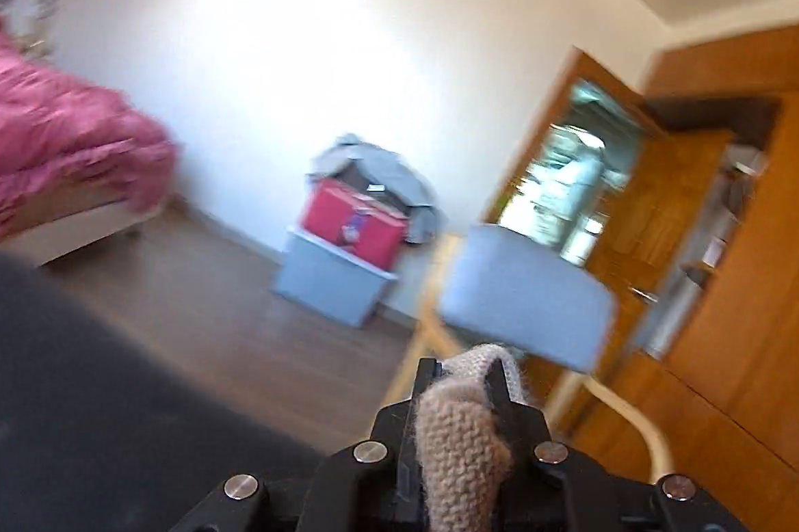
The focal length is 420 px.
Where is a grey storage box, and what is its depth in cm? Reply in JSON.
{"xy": [325, 277], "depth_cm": 201.5}
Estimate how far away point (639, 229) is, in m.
2.447
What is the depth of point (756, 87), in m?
1.533
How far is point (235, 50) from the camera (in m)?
1.935
